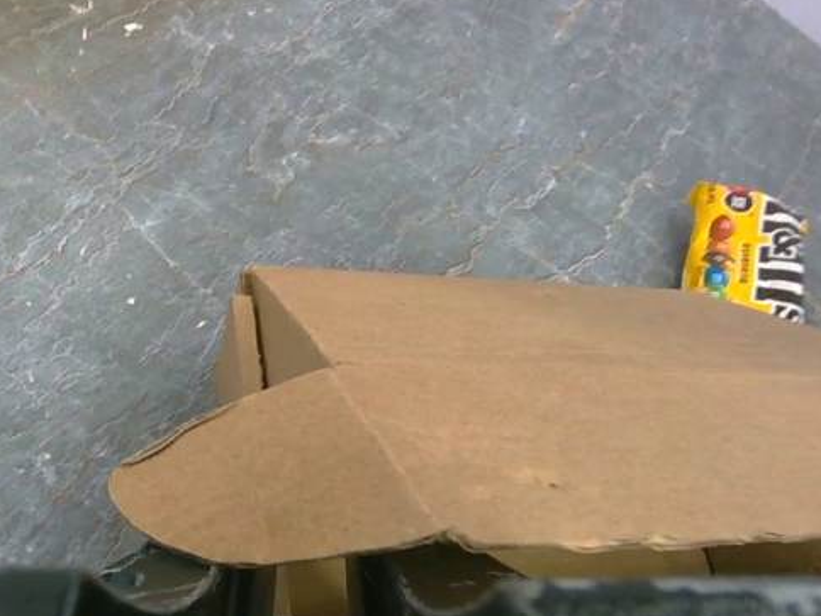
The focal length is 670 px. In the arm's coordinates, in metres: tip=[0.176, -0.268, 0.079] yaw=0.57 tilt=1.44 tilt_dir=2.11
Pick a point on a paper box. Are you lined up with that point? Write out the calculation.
Paper box: at (582, 420)
Going straight down, the gripper lands at: (310, 456)
Error right in the picture ≈ 0.031 m
Error up in the picture ≈ -0.015 m (as if seen from straight overhead; perspective puts the point's pixel above the landing spot)
Picture right, in the arm's axes = (cos(yaw), sin(yaw)) = (cos(0.57), sin(0.57)) = (0.842, 0.540)
Picture up, in the arm's axes = (-sin(yaw), cos(yaw)) = (-0.540, 0.842)
Move = error right × picture right + error up × picture up = 0.031 × (0.842, 0.540) + (-0.015) × (-0.540, 0.842) = (0.034, 0.004) m
Target = tip + move = (0.176, -0.268) + (0.034, 0.004) = (0.210, -0.264) m
Length of the move = √(0.034² + 0.004²) = 0.034 m
Lined up (within 0.02 m)? 0.034 ≥ 0.02, so no
